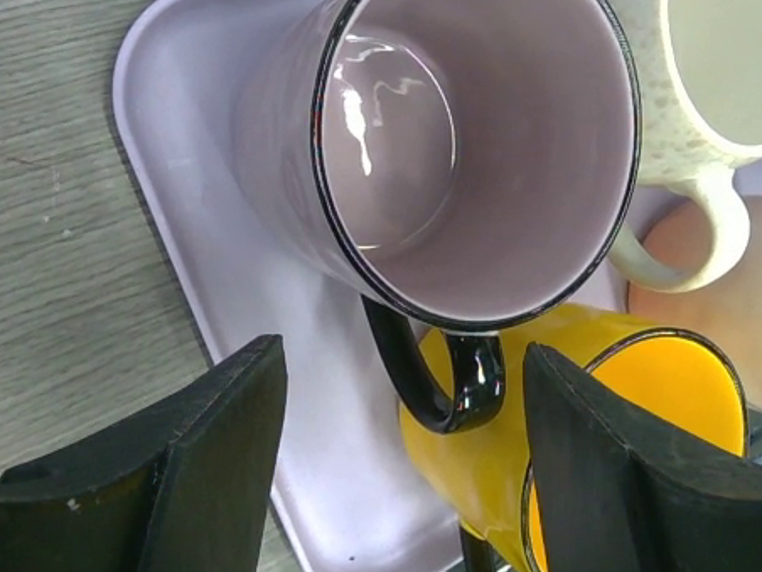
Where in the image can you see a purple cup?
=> (462, 122)
